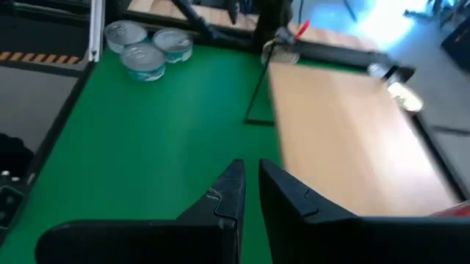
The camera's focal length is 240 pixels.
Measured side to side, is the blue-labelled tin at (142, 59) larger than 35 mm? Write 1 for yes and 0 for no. 1
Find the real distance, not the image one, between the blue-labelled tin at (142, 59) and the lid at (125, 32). Straight-line distance, the blue-labelled tin at (142, 59) to the lid at (125, 32): 95 mm.
